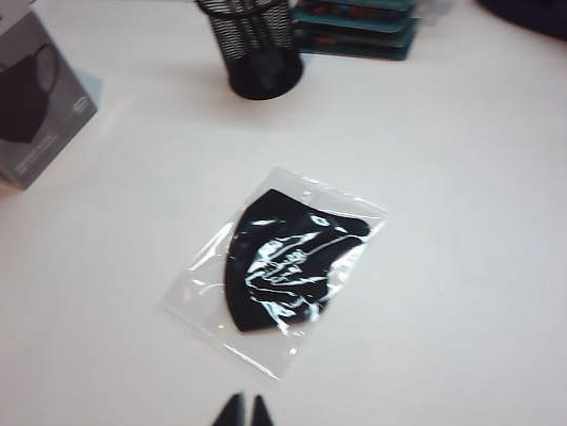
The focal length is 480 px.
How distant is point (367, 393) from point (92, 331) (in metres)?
0.21

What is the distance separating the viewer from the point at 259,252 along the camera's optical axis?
39.2cm

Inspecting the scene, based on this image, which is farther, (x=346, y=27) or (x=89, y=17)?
(x=89, y=17)

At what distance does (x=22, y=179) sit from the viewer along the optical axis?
479 millimetres

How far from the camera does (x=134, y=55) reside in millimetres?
587

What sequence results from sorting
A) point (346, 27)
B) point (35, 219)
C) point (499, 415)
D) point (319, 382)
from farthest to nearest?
point (346, 27) → point (35, 219) → point (319, 382) → point (499, 415)

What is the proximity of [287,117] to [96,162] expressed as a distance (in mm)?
197

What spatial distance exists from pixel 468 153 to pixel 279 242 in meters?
0.18

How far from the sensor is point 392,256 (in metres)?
0.37

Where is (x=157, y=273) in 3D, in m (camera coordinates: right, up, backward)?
(-0.103, -0.049, -0.400)

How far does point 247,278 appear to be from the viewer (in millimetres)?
380

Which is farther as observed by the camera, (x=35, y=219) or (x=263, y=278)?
(x=35, y=219)

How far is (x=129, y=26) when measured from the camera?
0.63 meters

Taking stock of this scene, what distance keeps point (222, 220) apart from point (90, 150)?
0.597 ft

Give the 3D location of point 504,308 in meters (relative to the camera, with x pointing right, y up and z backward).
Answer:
(0.152, -0.065, -0.330)

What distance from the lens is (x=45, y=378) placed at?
0.36m

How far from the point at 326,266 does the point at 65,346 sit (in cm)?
21.0

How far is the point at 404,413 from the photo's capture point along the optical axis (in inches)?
11.97

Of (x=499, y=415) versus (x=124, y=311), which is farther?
(x=124, y=311)

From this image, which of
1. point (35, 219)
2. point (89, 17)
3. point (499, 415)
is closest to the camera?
point (499, 415)

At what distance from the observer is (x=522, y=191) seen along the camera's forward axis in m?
0.38

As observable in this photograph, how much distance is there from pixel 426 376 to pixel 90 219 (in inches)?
12.47

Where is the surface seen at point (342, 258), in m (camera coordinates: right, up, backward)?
(0.046, -0.035, -0.375)
